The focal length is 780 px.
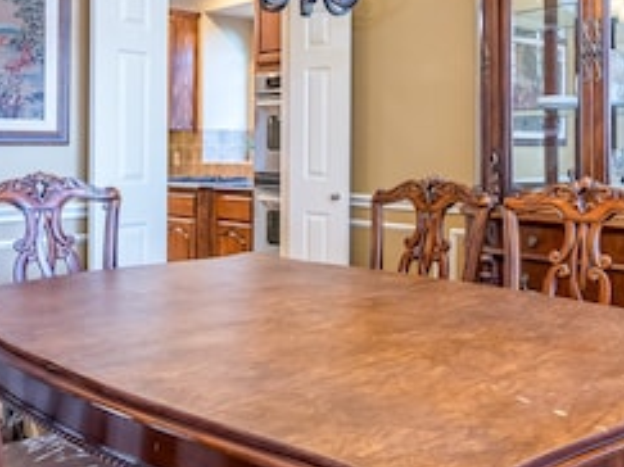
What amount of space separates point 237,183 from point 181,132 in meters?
1.27

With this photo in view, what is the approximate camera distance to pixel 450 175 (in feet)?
12.0

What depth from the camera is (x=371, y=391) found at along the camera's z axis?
112 centimetres

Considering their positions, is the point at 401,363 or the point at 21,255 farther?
the point at 21,255

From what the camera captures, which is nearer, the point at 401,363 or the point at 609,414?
the point at 609,414

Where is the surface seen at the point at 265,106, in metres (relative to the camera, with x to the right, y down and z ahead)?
(-0.30, -0.90, 5.54)

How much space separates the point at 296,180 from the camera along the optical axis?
4152mm

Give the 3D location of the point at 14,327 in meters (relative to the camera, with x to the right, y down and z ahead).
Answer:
(-0.55, 0.17, 1.61)

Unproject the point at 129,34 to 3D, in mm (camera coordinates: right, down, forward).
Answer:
(-798, -908, 3625)

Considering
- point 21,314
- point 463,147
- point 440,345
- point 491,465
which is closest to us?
point 491,465

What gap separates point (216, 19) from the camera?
6686mm

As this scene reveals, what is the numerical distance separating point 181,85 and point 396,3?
3256 mm

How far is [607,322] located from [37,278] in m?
1.60

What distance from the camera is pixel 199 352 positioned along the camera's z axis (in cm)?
137

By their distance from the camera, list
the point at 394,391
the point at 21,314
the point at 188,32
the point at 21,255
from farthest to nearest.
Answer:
the point at 188,32 > the point at 21,255 > the point at 21,314 > the point at 394,391

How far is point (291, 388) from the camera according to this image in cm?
115

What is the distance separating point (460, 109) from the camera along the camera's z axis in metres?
3.57

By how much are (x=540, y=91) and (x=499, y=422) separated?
2.07m

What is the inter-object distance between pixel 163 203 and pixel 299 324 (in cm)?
235

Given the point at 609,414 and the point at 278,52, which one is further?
the point at 278,52

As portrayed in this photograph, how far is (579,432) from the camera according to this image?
3.06ft

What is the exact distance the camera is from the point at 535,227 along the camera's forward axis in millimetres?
2704

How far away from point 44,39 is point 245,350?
2556 mm
